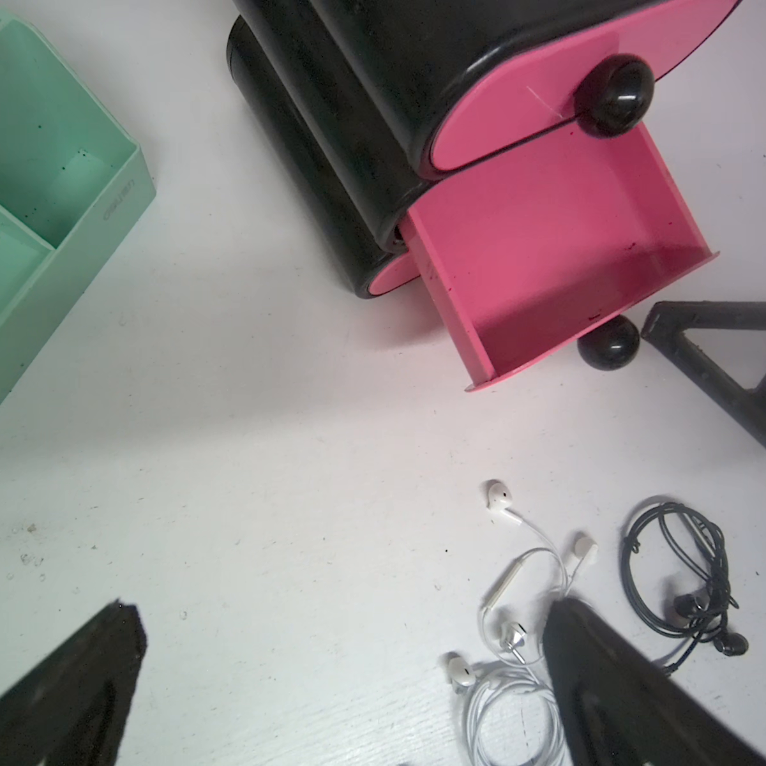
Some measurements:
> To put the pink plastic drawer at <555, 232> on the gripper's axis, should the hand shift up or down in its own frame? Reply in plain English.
In the tool frame, the vertical direction toward the pink plastic drawer at <555, 232> is up.
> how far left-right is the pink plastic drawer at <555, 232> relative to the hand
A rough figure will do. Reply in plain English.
The off-center distance of the pink plastic drawer at <555, 232> from the gripper centerline is 13 cm to the right.
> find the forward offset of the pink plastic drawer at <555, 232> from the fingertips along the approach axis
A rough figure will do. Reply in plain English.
For the fingertips to be even with the pink plastic drawer at <555, 232>, the arm must advance 21 cm.
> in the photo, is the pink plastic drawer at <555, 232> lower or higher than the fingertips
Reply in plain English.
The pink plastic drawer at <555, 232> is higher in the photo.
